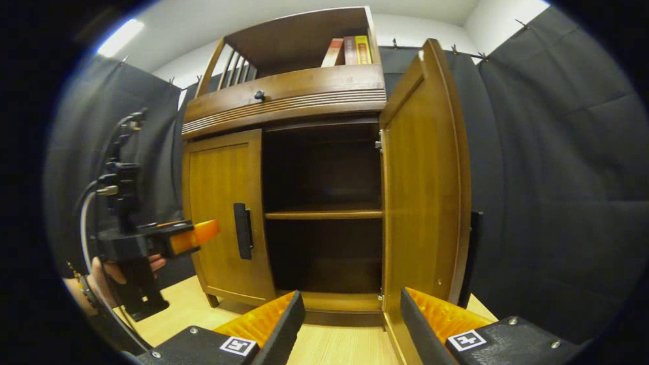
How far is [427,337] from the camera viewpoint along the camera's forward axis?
0.064m

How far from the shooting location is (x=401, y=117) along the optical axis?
265mm

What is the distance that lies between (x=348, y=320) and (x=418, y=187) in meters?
0.542

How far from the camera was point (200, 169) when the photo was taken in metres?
0.505

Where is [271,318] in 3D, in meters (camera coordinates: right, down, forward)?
(-0.034, 0.089, 0.096)

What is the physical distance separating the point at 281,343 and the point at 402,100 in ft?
0.978

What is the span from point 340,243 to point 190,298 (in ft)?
2.276

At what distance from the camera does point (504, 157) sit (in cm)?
75.0

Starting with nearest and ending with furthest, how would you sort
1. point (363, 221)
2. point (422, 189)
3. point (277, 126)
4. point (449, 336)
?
point (449, 336) → point (422, 189) → point (277, 126) → point (363, 221)

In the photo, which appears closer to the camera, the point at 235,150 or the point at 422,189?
the point at 422,189

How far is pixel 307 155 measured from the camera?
83.8cm

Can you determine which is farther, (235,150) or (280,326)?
(235,150)

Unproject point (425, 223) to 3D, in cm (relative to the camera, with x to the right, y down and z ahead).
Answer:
(10.4, 4.8, 19.4)

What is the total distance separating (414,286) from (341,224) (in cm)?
61.0

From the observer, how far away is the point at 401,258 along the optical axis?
28.5cm

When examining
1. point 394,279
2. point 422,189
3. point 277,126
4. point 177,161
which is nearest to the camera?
point 422,189

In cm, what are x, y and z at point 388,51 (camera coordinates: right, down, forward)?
(35.7, -90.0, 97.6)

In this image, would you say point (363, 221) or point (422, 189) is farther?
point (363, 221)

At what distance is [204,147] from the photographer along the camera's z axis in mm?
506

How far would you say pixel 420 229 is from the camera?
0.208 meters

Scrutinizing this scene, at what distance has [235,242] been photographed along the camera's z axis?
0.480 meters

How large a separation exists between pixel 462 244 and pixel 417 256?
10.0 centimetres

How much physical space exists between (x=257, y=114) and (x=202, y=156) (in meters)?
0.208
